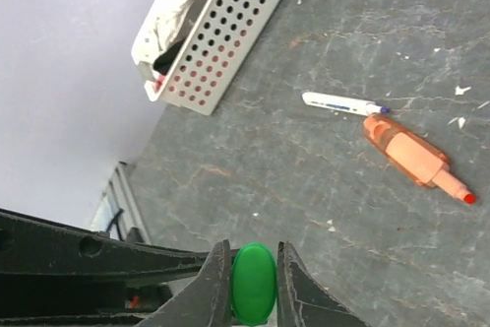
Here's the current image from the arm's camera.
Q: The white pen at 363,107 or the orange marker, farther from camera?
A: the white pen
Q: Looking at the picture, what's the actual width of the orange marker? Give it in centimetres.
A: 2.5 cm
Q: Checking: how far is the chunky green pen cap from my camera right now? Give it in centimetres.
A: 15.4 cm
